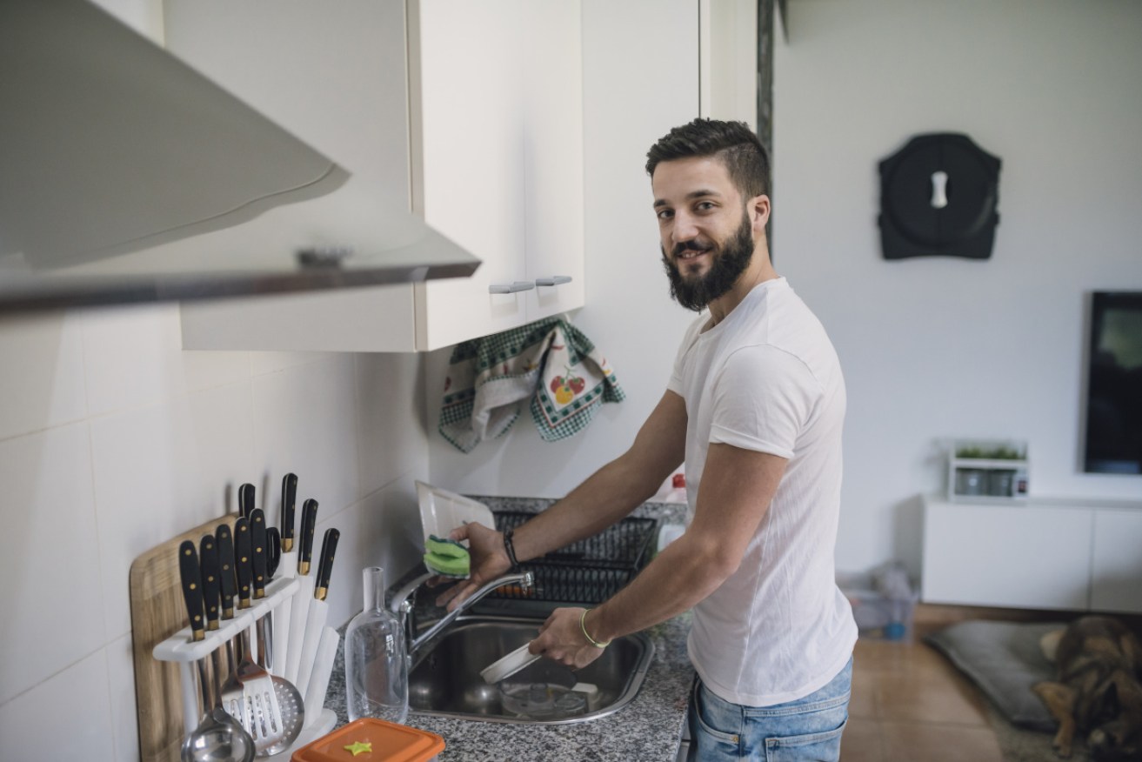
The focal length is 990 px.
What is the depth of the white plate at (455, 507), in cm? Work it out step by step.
Opposite edges: (419, 512), (492, 513)
Real size across the view: about 14.3 cm
Apparent size = sqrt((492 - 419)^2 + (513 - 512)^2) = 73 px
Depth = focal length * real size / apparent size = 990 * 14.3 / 73 = 193.9 cm
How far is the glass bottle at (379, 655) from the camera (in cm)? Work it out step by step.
Opposite edges: (372, 567), (377, 718)
Real size across the view: about 21.2 cm
Apparent size = sqrt((377 - 372)^2 + (718 - 567)^2) = 151 px
Depth = focal length * real size / apparent size = 990 * 21.2 / 151 = 139.0 cm
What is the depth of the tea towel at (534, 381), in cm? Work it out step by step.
Opposite edges: (437, 428), (616, 376)
Real size across the view: about 37.5 cm
Apparent size = sqrt((616 - 437)^2 + (428 - 376)^2) = 186 px
Depth = focal length * real size / apparent size = 990 * 37.5 / 186 = 199.6 cm
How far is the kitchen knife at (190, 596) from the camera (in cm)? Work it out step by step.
Opposite edges: (186, 540), (198, 641)
Real size across the view: about 11.7 cm
Apparent size = sqrt((198 - 186)^2 + (641 - 540)^2) = 102 px
Depth = focal length * real size / apparent size = 990 * 11.7 / 102 = 113.6 cm
